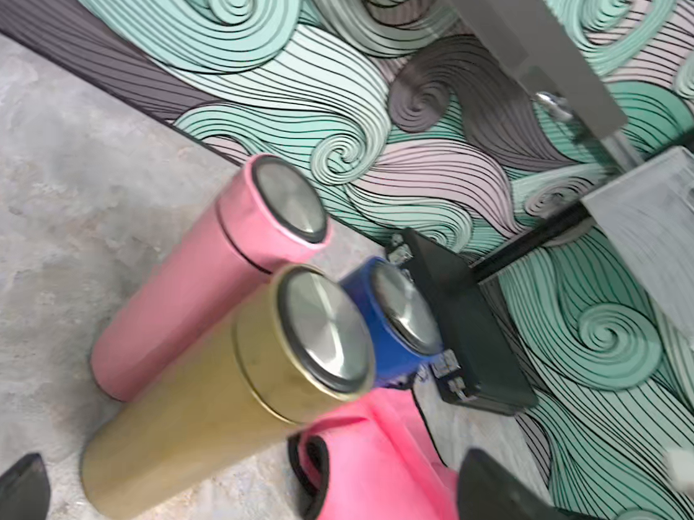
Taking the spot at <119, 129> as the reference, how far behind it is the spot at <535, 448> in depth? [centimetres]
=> Roughly 44.3 cm farther from the camera.
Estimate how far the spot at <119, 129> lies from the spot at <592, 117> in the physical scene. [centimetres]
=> ~59.4 cm
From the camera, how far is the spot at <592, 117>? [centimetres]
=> Looks like 58.8 cm.
